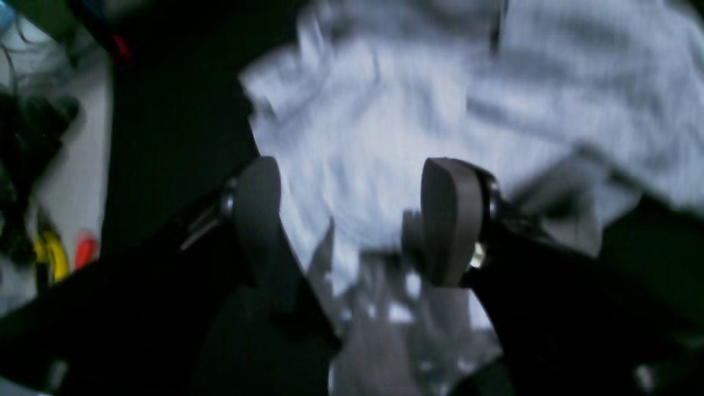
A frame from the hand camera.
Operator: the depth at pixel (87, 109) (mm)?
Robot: The depth is 493 mm.
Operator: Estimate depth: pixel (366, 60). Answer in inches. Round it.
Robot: Maybe 13 in.
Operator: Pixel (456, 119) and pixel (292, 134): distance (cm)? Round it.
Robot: Just about 17 cm.
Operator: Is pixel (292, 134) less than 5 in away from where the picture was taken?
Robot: no
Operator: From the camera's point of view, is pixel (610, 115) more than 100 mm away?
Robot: yes
